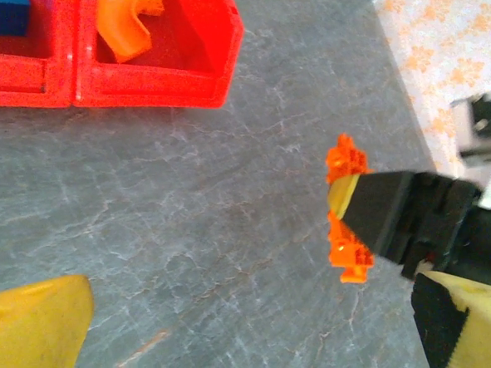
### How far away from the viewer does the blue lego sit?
0.197 metres

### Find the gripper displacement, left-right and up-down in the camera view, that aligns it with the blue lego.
left 0.149 metres and up 0.076 metres

